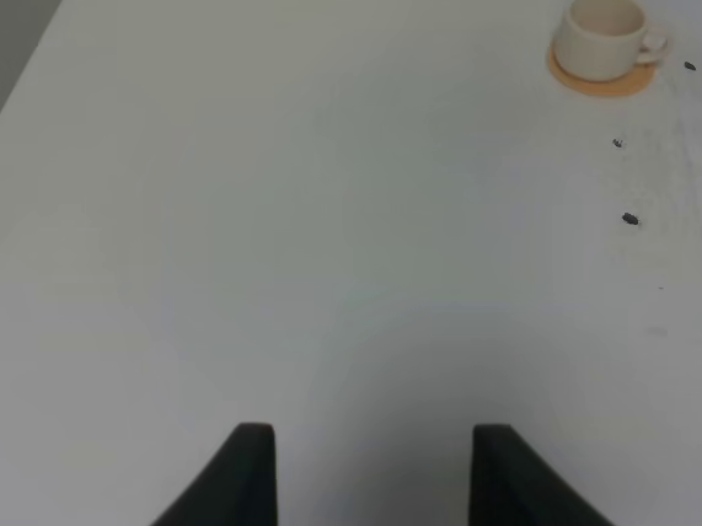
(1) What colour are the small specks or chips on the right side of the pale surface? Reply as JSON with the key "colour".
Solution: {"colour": "black"}
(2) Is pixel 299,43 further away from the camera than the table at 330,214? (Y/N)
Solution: Y
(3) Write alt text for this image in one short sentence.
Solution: A robot gripper's view of a mostly bare, pale table with a small cup near the top right corner.
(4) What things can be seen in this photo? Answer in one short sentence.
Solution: A small cream cup on a round tan coaster, a pale tabletop with a few dark marks, and two black gripper fingers.
